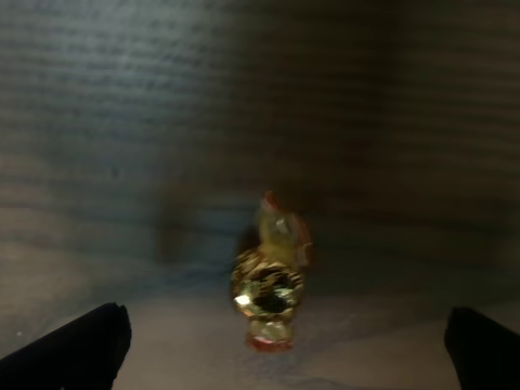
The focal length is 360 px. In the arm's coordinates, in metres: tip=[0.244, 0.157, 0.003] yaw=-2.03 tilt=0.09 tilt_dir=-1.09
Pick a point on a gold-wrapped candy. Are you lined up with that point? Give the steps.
Gold-wrapped candy: at (270, 284)
Spot straight below the gripper: (292, 298)
Offset right in the picture ≈ -0.007 m
Offset up in the picture ≈ 0.005 m
Picture right, in the arm's axes = (cos(yaw), sin(yaw)) = (cos(-2.03), sin(-2.03)) = (-0.443, -0.896)
Picture up, in the arm's axes = (-sin(yaw), cos(yaw)) = (0.896, -0.443)
Move = offset right × picture right + offset up × picture up = -0.007 × (-0.443, -0.896) + 0.005 × (0.896, -0.443) = (0.008, 0.004) m
Goal = tip + move = (0.244, 0.157) + (0.008, 0.004) = (0.252, 0.161) m
Length of the move = √(0.008² + 0.004²) = 0.009 m
Lined up (within 0.02 m)? 0.009 < 0.02, so yes
